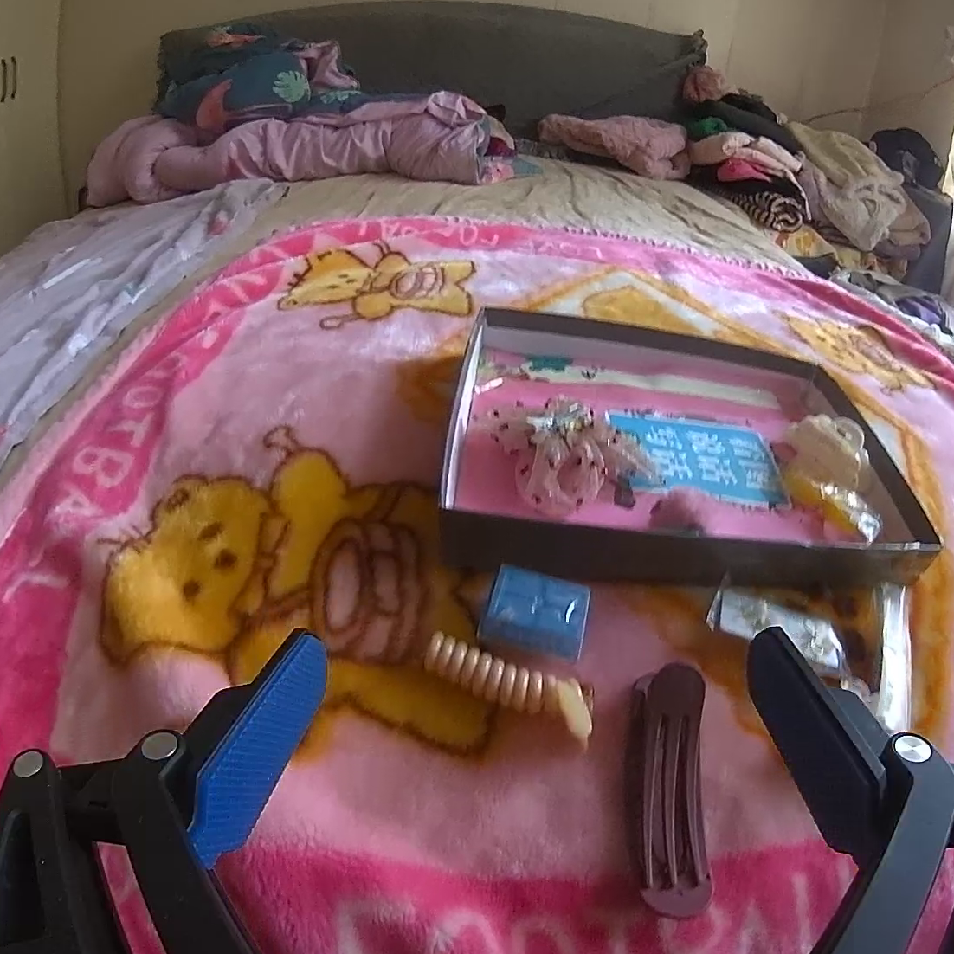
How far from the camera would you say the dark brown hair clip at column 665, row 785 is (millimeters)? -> 182 mm
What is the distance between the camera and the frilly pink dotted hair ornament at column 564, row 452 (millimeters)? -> 290 mm
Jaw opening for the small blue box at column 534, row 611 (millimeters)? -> 44 mm
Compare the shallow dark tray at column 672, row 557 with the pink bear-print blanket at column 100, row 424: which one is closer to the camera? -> the shallow dark tray
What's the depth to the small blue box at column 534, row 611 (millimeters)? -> 218 mm
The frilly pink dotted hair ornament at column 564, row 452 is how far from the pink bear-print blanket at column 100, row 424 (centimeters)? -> 34.2 cm
